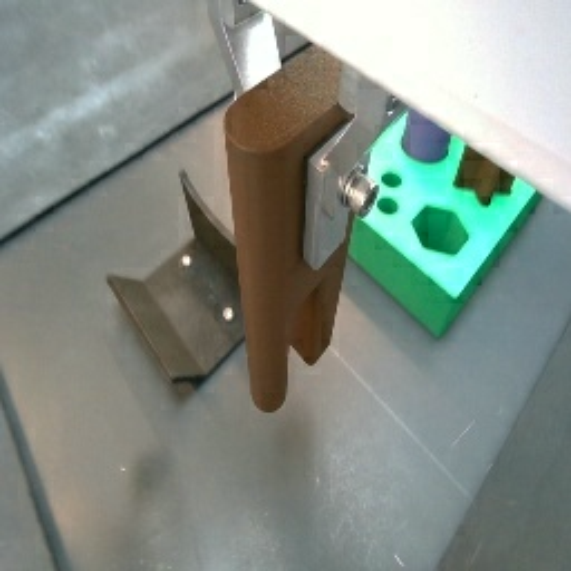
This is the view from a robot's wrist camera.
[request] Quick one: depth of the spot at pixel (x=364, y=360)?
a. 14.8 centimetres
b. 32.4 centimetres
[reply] b
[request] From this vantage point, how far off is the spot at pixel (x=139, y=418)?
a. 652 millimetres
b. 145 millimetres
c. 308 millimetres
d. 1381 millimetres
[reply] c
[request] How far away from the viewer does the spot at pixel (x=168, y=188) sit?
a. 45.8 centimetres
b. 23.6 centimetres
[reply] a
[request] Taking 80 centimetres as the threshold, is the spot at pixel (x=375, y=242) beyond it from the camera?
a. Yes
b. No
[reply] b
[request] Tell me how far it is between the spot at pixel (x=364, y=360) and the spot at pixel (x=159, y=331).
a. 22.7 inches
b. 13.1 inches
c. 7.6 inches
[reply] c
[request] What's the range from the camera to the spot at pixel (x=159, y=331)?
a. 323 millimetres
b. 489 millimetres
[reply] a
